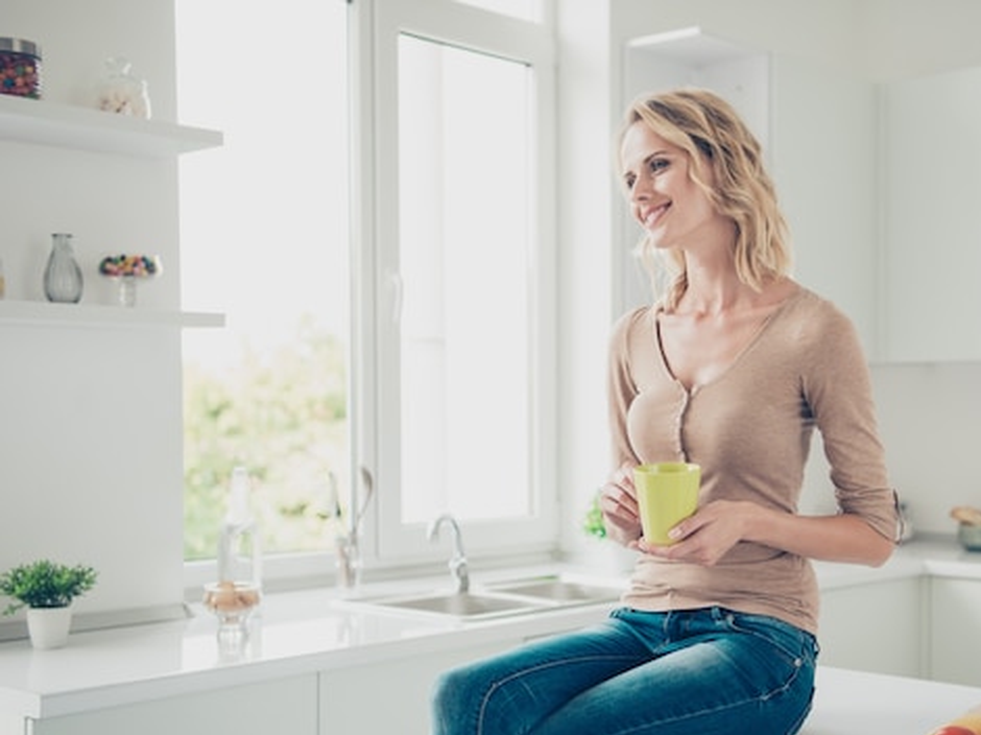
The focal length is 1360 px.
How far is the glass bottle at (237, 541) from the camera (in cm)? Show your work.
Opposite edges: (241, 466), (238, 591)
Actual size ≈ 25.3 cm
Size in the image = √((241 − 238)² + (591 − 466)²) = 125 px
Distance = focal length × actual size ÷ size in the image = 1360 × 25.3 ÷ 125 = 275.3 cm
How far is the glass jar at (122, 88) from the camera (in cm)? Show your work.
Opposite edges: (125, 58), (125, 115)
Actual size ≈ 11.1 cm
Size in the image = 115 − 58 = 57 px
Distance = focal length × actual size ÷ size in the image = 1360 × 11.1 ÷ 57 = 264.8 cm
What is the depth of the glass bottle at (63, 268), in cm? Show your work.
Opposite edges: (66, 233), (63, 304)
Actual size ≈ 13.2 cm
Size in the image = √((66 − 63)² + (304 − 233)²) = 71 px
Distance = focal length × actual size ÷ size in the image = 1360 × 13.2 ÷ 71 = 252.8 cm
